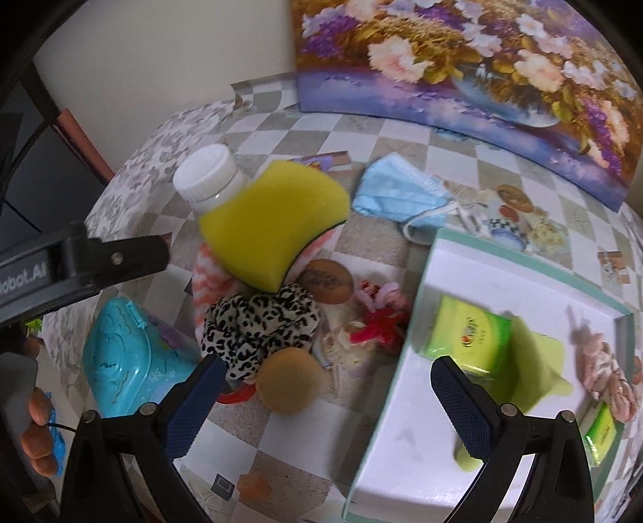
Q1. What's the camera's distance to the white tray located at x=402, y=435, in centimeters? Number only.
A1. 14.9

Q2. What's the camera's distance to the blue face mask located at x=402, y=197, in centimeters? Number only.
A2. 20.3

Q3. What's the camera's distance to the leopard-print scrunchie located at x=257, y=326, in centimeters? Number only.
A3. 15.2

